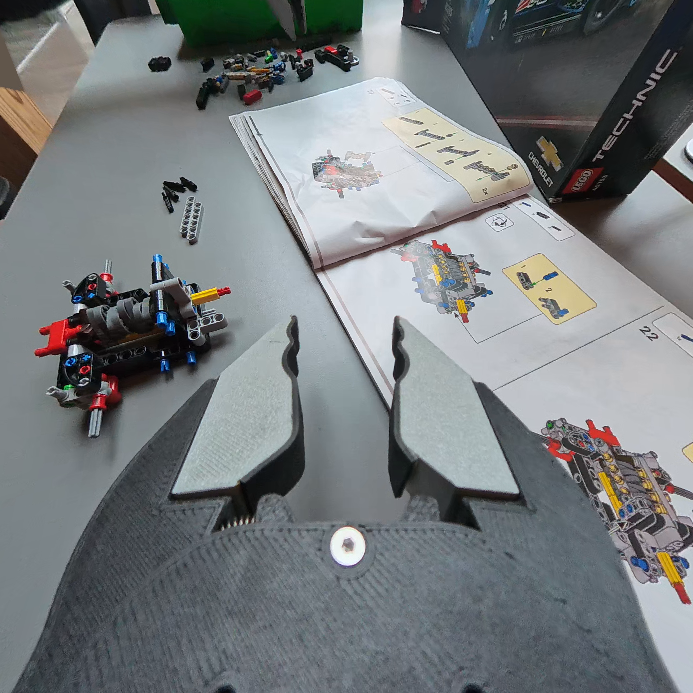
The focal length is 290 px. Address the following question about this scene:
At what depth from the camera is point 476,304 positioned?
19.3cm

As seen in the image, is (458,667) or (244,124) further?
(244,124)

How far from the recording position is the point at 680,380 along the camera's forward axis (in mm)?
162

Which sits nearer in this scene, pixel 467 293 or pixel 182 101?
pixel 467 293

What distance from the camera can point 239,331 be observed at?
0.649ft

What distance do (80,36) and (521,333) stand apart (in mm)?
4384

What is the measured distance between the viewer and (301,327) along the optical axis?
197mm

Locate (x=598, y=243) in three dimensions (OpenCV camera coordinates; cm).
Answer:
(18.8, -7.7, 21.6)

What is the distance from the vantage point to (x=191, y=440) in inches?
2.87

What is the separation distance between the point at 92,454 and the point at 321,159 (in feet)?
0.952

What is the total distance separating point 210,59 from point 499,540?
593 mm

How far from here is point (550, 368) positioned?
0.558 ft

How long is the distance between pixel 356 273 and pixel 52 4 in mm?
528

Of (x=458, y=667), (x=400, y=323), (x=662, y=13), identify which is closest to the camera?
(x=458, y=667)

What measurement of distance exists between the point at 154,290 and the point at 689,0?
1.030 feet

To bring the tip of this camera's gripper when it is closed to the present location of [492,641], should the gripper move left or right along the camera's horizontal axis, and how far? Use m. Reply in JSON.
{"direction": "right", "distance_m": 0.021}

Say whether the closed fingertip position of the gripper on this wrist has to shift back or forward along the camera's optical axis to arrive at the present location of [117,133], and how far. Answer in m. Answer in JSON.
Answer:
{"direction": "forward", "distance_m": 0.180}

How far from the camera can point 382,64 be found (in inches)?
14.97

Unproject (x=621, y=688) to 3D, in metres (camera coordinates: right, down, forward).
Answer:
(0.035, 0.043, 0.037)

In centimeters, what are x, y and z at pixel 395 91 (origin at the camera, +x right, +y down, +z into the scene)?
(5.7, -29.9, 34.1)

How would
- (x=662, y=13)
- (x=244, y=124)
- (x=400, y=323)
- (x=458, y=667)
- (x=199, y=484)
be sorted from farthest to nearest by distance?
(x=244, y=124)
(x=662, y=13)
(x=400, y=323)
(x=199, y=484)
(x=458, y=667)

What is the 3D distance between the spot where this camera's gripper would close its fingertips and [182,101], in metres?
0.411

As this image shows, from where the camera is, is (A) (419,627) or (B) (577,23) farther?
(B) (577,23)

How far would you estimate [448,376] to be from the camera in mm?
96

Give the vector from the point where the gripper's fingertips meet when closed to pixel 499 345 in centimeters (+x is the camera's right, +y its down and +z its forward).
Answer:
(9.5, 1.4, 2.6)

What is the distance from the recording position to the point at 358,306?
19.8cm

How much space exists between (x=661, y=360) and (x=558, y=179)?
152 mm
